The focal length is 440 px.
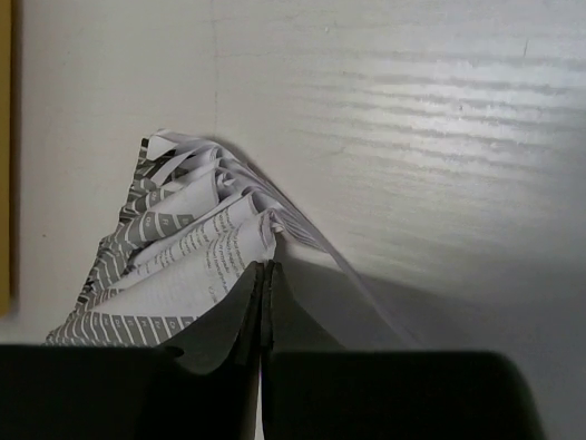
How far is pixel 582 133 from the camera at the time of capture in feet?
0.346

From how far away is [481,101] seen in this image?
0.116 metres

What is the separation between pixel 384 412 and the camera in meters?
0.030

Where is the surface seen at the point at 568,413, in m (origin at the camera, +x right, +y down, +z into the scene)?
(0.073, 0.051, 0.114)

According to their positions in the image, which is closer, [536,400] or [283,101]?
[536,400]

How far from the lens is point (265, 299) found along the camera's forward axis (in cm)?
10.9

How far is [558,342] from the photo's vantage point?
4.47 inches

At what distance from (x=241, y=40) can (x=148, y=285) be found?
0.101m

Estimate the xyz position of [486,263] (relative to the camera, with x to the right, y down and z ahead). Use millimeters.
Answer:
(53, 12, 121)

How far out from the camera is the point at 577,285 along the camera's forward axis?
110 mm

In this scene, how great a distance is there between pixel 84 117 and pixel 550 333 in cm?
21.3

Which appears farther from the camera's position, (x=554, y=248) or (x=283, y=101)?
(x=283, y=101)

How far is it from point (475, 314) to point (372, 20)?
9.1cm

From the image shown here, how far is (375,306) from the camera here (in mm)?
140

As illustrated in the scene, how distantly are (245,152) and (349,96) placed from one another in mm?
45

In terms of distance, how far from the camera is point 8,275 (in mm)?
268

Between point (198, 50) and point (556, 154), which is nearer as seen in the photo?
point (556, 154)

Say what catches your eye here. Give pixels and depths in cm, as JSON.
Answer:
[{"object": "paper booklet", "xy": [186, 263], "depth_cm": 16.5}]
